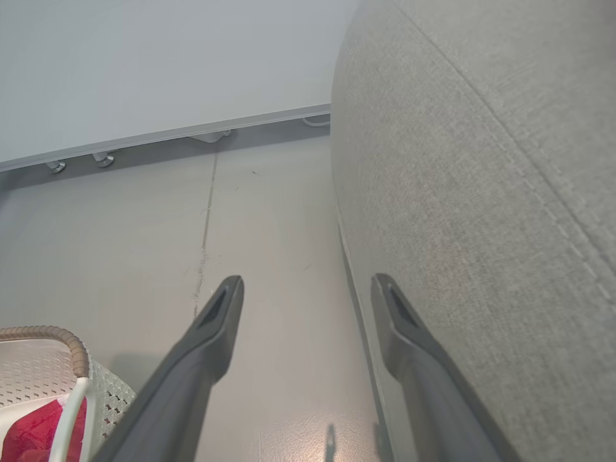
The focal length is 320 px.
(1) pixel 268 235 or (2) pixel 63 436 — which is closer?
(2) pixel 63 436

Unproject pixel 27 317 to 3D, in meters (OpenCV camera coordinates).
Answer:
(-0.423, 0.130, 0.454)

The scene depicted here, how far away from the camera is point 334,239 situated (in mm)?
483

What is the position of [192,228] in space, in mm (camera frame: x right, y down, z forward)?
(-192, -4, 520)

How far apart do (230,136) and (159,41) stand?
22.1 centimetres

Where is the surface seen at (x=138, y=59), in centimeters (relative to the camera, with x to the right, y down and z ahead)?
(-27.2, -27.5, 49.0)

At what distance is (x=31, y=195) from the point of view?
2.056ft

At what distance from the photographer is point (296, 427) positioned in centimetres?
34.2

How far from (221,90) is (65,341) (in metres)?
0.456

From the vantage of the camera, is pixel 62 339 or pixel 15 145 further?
pixel 15 145

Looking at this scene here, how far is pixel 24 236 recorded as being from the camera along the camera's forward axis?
21.91 inches

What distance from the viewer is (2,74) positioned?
465 millimetres

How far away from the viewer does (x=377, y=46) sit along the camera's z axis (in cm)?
22.6

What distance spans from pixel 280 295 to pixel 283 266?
4.5cm

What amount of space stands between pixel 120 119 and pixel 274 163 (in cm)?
29.0

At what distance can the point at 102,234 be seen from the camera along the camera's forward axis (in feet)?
1.757

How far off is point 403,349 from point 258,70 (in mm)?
563

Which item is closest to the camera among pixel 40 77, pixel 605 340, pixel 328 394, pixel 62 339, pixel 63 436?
pixel 605 340

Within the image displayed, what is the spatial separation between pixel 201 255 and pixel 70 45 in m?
0.375

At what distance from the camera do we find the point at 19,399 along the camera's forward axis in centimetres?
35.0

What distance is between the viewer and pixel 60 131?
56.0cm

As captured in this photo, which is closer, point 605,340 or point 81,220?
point 605,340

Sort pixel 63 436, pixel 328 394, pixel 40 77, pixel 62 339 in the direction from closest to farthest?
1. pixel 63 436
2. pixel 62 339
3. pixel 328 394
4. pixel 40 77
